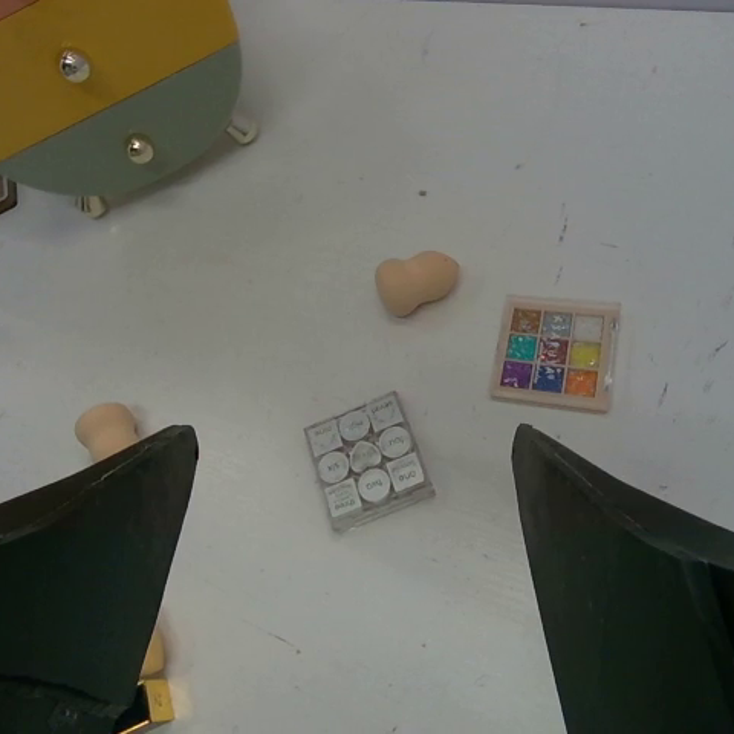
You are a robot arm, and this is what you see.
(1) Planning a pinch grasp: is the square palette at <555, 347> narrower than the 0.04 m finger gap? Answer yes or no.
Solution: no
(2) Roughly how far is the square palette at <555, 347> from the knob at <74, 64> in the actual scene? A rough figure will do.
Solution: Roughly 0.38 m in a straight line.
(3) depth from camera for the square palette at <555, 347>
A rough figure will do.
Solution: 0.37 m.
